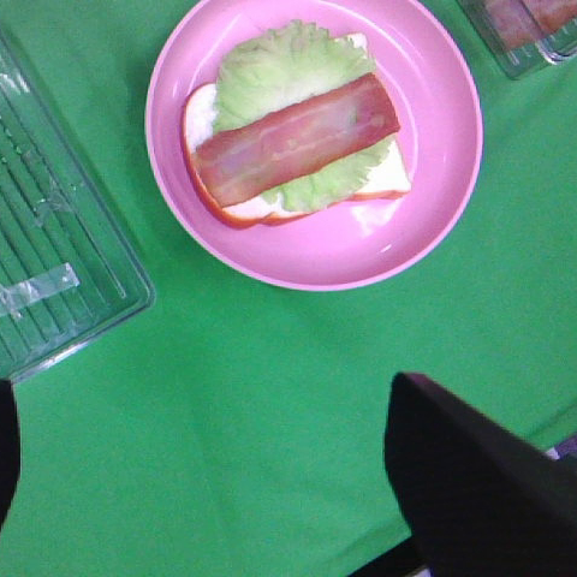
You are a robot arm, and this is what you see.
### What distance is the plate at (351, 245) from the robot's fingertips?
0.285 meters

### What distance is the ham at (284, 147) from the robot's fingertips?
0.268 meters

